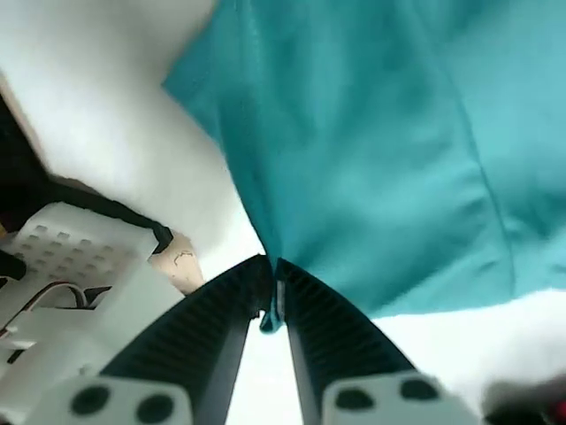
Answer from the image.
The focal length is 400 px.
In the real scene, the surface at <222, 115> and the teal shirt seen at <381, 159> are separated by 6.5 cm, point to point.
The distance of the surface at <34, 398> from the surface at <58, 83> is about 12.4 cm.
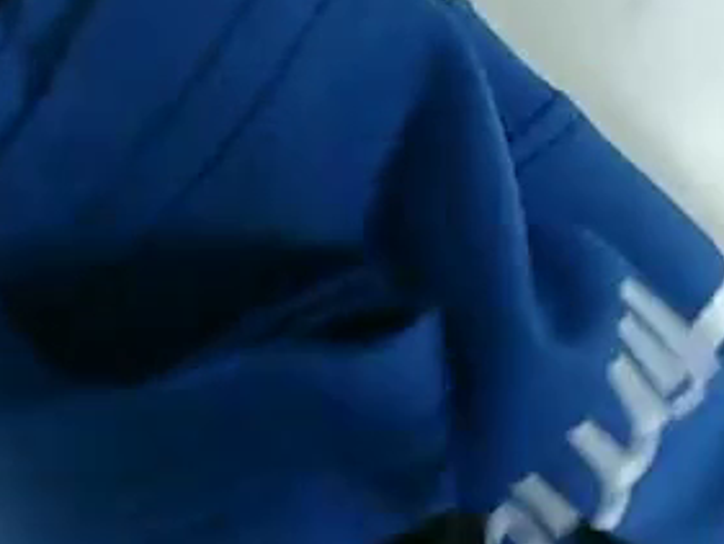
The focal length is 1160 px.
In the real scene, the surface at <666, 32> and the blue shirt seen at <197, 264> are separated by 7.2 cm, point to point.
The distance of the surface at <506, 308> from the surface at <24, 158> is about 5.9 cm.
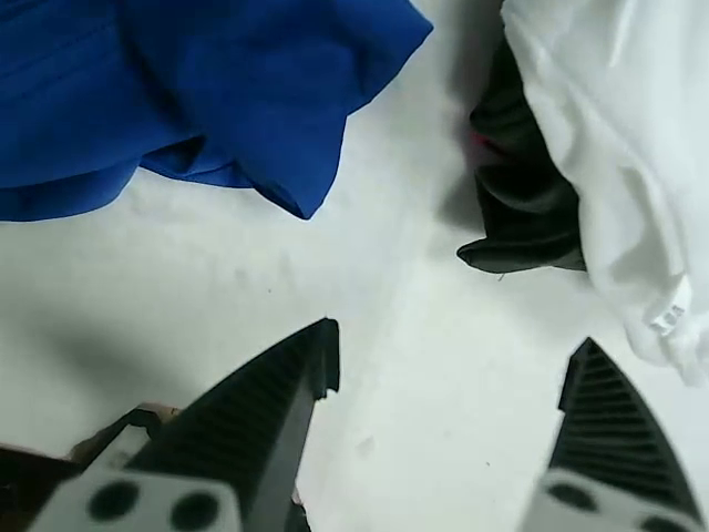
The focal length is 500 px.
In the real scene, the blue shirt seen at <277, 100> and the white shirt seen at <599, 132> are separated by 10.5 cm, point to point.
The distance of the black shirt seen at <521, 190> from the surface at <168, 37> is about 12.8 cm.
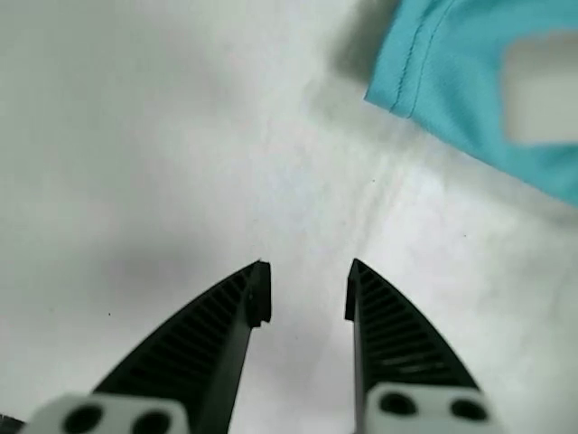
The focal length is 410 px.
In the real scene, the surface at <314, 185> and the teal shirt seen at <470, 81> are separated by 7.8 cm, point to point.
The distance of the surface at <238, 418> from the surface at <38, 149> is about 18.0 cm.
